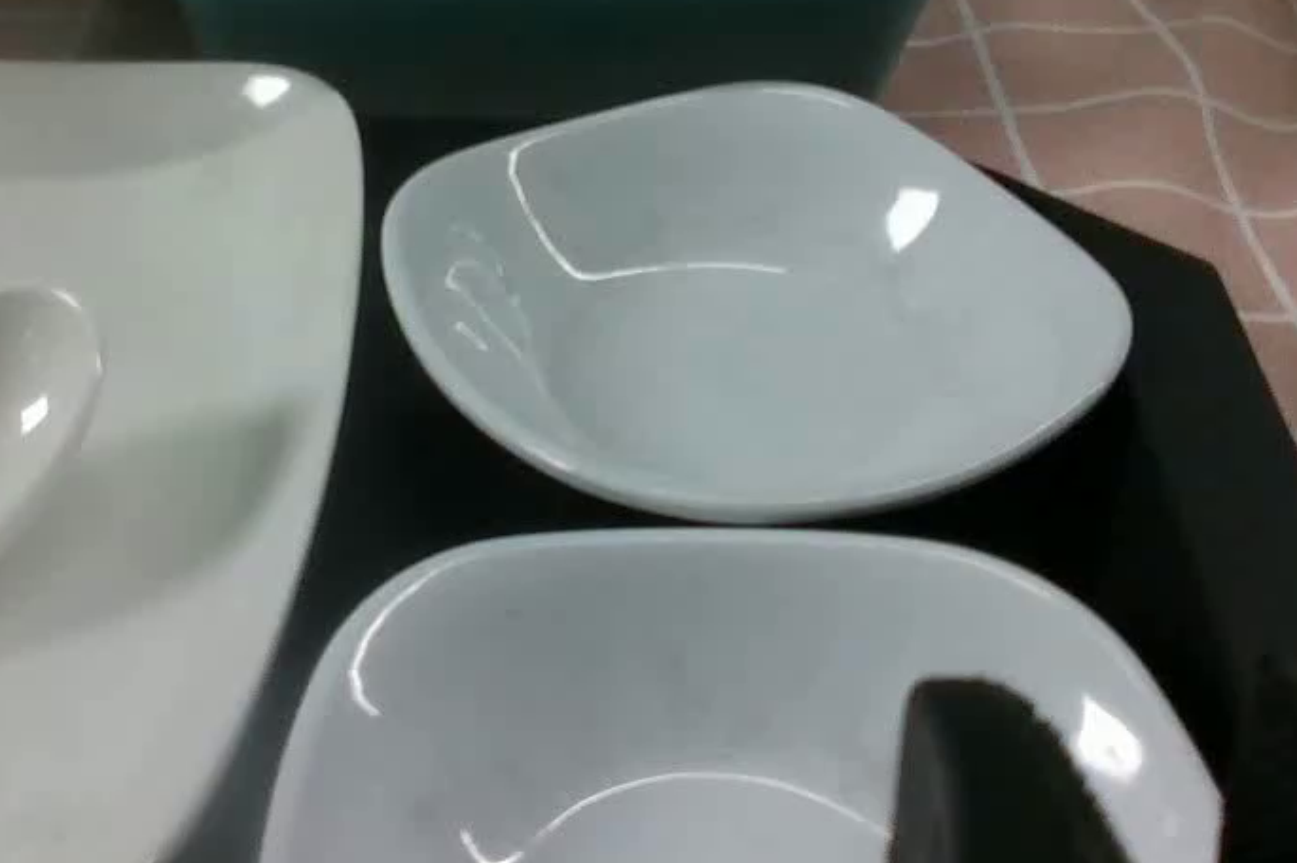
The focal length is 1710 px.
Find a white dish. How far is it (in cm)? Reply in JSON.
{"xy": [741, 305], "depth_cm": 37.6}
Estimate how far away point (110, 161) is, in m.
0.397
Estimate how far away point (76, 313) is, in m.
0.309
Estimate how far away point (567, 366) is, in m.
0.362
